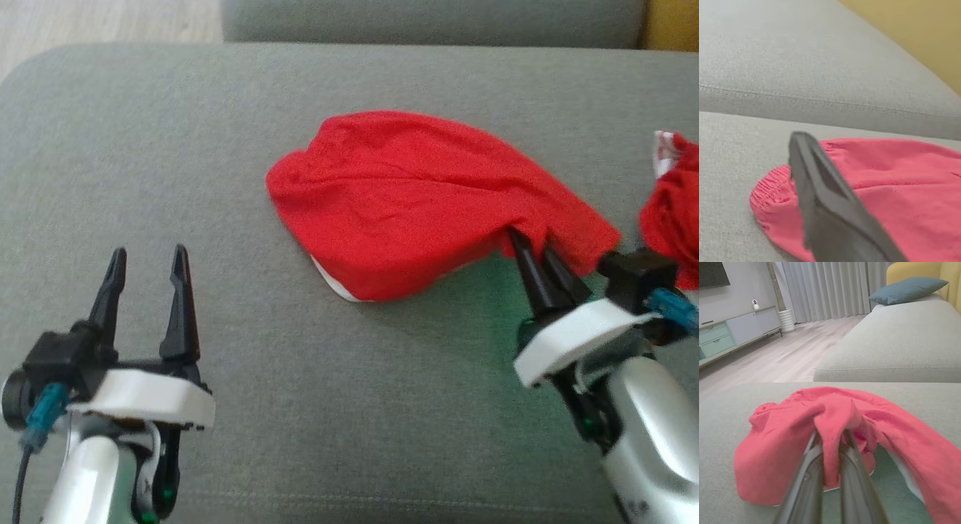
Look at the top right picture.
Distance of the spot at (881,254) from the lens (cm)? 7.7
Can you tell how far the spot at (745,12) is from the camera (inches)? 35.4
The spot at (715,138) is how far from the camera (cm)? 39.9
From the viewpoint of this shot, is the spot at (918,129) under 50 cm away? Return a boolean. False
